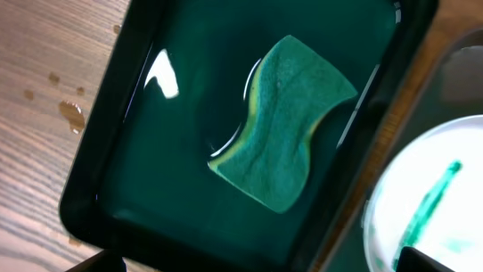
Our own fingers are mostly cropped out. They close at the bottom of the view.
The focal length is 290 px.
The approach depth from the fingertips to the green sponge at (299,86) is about 5.4 inches.
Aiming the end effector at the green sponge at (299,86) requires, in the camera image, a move up.
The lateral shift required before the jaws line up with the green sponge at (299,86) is 1.1 inches right.
